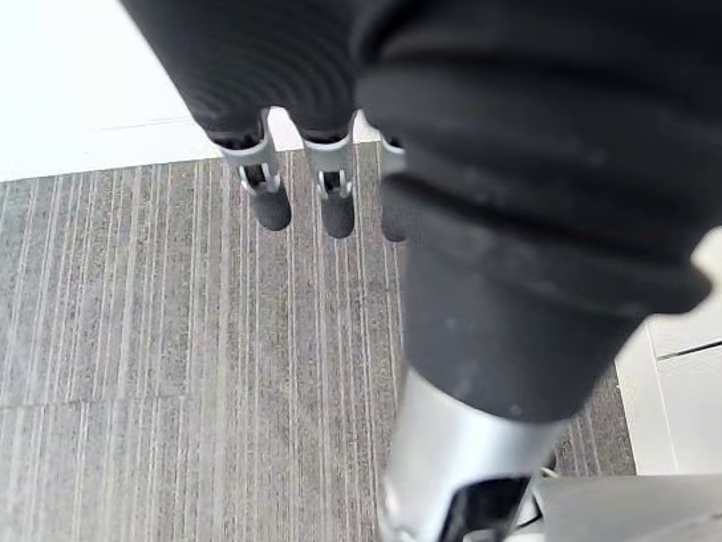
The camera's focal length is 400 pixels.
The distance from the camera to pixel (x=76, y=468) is 59.1cm.
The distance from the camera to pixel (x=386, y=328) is 56.7cm.
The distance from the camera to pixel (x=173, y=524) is 55.6cm.
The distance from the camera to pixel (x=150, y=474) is 57.6cm.
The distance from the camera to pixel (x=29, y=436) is 61.1cm.
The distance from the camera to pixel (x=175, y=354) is 59.8cm.
